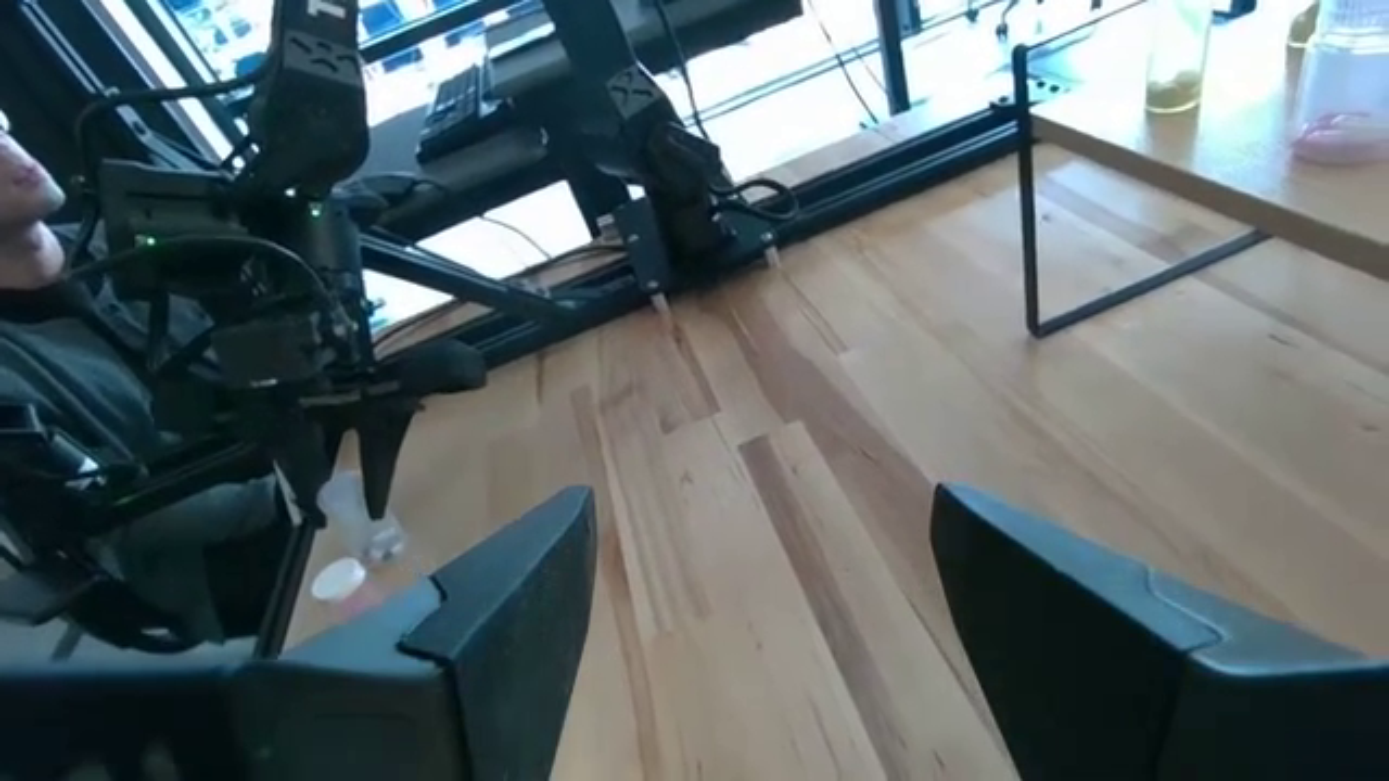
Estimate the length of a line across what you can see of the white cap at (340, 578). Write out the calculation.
Actual span ~ 2.7 cm
Opposite edges: (319, 600), (357, 562)
Span in pixels = sqrt((357 - 319)**2 + (600 - 562)**2) = 54 px
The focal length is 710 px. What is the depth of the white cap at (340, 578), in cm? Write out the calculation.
Distance = focal length * actual span / span in pixels = 710 * 2.7 / 54 = 35.5 cm
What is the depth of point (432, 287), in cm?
57.3
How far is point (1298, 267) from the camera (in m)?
0.427
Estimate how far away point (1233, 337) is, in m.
0.401
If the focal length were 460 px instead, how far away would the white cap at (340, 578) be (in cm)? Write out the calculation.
Distance = focal length * actual span / span in pixels = 460 * 2.7 / 54 = 23.0 cm
